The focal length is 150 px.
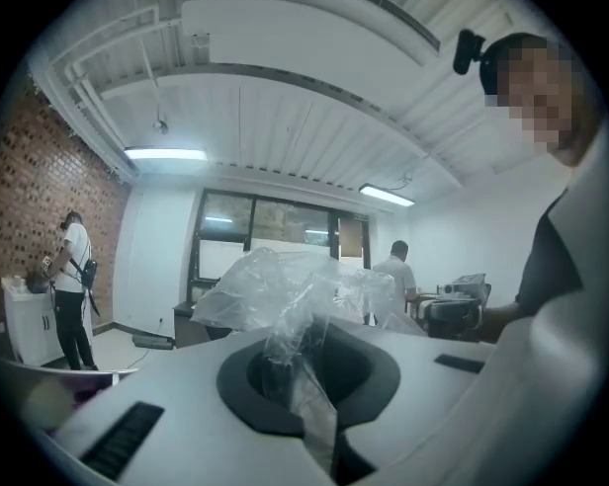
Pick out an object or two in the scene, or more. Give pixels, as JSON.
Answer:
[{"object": "bag", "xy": [304, 373]}]

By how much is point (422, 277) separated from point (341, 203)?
244.3cm

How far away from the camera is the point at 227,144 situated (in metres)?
1.69

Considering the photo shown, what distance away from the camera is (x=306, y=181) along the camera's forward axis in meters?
2.58

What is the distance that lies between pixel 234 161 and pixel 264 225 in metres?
1.18

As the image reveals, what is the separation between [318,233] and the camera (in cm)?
294.1

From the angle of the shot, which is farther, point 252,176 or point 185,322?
point 252,176

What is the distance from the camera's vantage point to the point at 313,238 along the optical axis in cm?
288.4

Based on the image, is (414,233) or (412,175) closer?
(412,175)

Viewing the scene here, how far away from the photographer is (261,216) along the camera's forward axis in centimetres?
260.0

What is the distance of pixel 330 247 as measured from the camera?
9.771 ft

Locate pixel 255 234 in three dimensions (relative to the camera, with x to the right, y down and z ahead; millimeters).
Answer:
(-849, -147, 2511)

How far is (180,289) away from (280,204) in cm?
218.2

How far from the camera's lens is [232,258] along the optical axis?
2.32 metres

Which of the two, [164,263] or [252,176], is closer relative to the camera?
[164,263]

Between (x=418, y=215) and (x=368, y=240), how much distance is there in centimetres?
134.8

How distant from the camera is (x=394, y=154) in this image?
1.77m

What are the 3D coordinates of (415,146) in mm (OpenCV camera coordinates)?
(1319, -1147, 1350)
